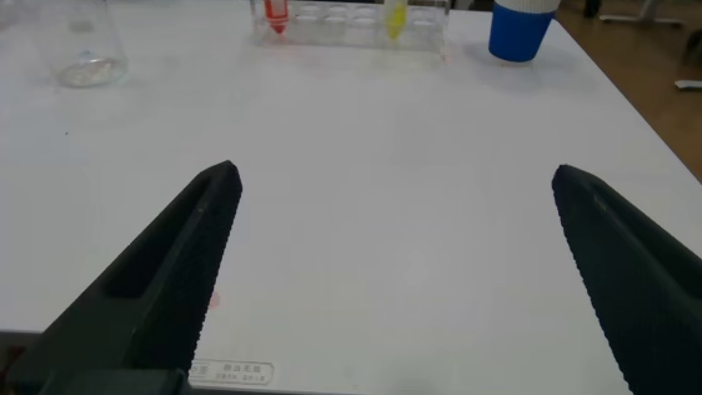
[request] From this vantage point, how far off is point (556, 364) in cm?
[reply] 22.3 centimetres
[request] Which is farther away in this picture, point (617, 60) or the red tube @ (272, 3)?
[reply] Point (617, 60)
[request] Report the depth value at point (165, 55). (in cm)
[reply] 49.4 centimetres
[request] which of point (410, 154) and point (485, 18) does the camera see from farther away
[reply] Point (485, 18)
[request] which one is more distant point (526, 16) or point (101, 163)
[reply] Point (526, 16)
